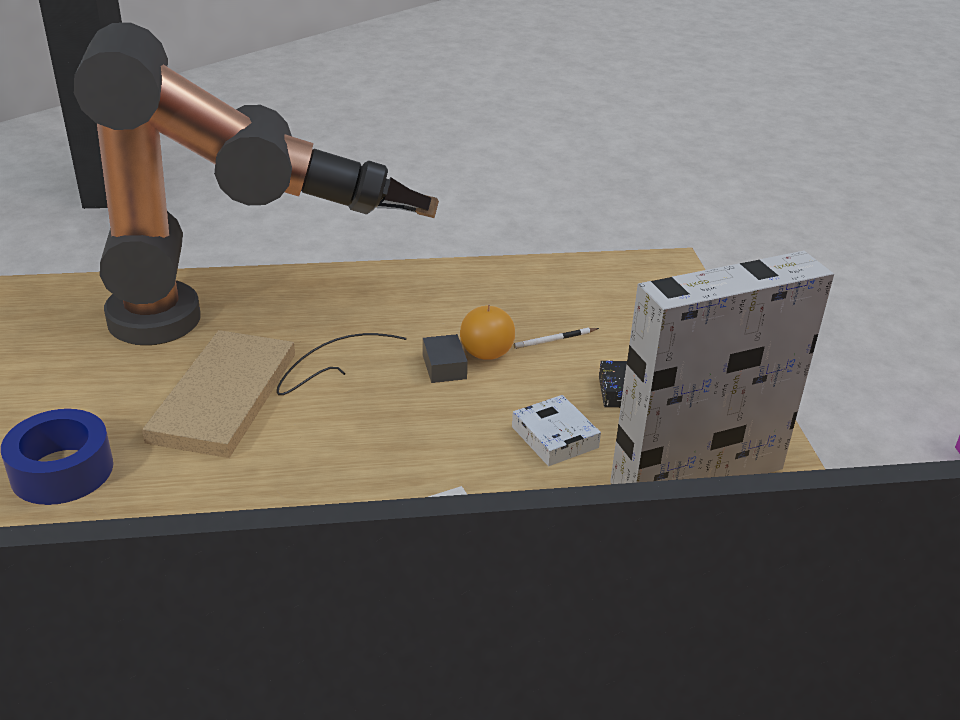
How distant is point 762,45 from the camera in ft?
14.713

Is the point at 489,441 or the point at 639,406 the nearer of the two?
the point at 639,406

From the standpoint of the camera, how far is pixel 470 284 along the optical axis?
160.6 centimetres

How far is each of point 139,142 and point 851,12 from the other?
440.1 centimetres

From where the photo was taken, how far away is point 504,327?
1.410 m

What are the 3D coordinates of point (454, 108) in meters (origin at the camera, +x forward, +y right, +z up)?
(3.816, -0.092, 0.912)

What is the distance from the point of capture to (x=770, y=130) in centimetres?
374.3

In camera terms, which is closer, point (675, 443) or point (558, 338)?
point (675, 443)

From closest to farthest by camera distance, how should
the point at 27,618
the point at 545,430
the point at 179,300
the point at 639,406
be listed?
the point at 27,618
the point at 639,406
the point at 545,430
the point at 179,300

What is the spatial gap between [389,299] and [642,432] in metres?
0.548

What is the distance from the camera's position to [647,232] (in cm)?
309.8

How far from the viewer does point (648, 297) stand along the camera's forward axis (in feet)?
3.526

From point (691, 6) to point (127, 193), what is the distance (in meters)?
4.095

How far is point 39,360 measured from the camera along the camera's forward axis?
4.636 feet

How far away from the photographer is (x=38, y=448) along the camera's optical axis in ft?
4.082

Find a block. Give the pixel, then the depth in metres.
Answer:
[444,358], 1.396 metres

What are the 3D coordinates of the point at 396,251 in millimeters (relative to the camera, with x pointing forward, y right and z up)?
(2960, -235, 305)

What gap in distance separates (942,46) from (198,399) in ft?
13.893
